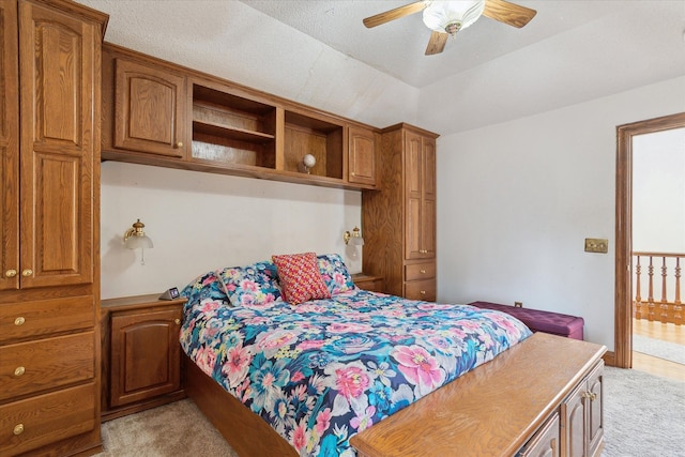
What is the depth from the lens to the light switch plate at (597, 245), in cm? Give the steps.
Edges: (584, 245), (608, 246)
Actual size across the line of sight ≈ 22.1 cm
Apparent size = √((608 - 584)² + (246 - 245)²) = 24 px
Focal length ≈ 330 px
Depth = focal length · actual size / apparent size = 330 · 22.1 / 24 = 303.9 cm
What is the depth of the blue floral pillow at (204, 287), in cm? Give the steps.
Edges: (181, 295), (217, 278)
Actual size across the line of sight ≈ 30.9 cm
Apparent size = √((217 - 181)² + (295 - 278)²) = 40 px
Depth = focal length · actual size / apparent size = 330 · 30.9 / 40 = 254.9 cm
